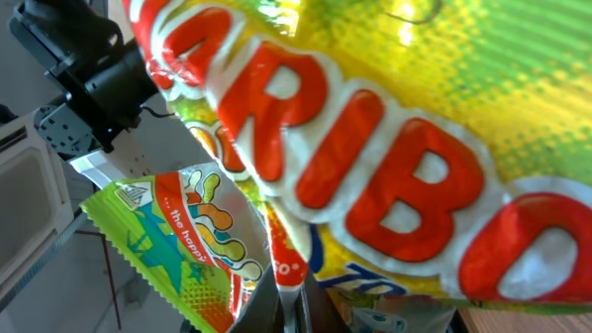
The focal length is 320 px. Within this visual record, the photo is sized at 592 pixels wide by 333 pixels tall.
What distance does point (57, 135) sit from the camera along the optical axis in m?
0.333

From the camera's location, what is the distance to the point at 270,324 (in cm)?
6.1

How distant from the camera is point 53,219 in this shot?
199.4 cm

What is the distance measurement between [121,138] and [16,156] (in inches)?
71.69

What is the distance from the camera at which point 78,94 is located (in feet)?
1.050

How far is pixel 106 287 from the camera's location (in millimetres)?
3357

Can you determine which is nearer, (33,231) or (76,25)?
(76,25)

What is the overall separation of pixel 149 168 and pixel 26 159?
1.831 meters

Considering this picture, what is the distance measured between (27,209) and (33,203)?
0.155 feet

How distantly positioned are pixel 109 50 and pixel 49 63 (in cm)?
5.5

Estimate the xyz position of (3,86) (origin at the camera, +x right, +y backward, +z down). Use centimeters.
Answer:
(-188.3, -200.4, -51.3)

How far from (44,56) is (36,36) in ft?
0.062

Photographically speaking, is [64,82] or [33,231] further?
[33,231]

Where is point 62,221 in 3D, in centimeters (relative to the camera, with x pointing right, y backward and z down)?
(-153.2, -206.8, 36.1)

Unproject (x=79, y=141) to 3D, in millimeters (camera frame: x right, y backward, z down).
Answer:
(-232, -337, -27)

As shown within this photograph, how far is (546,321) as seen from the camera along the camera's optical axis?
1.191 feet

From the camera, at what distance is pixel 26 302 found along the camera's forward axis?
2.536 meters

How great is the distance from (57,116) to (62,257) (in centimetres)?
317.2

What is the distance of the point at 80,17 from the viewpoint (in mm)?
298

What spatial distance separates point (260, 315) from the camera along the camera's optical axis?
0.064 meters
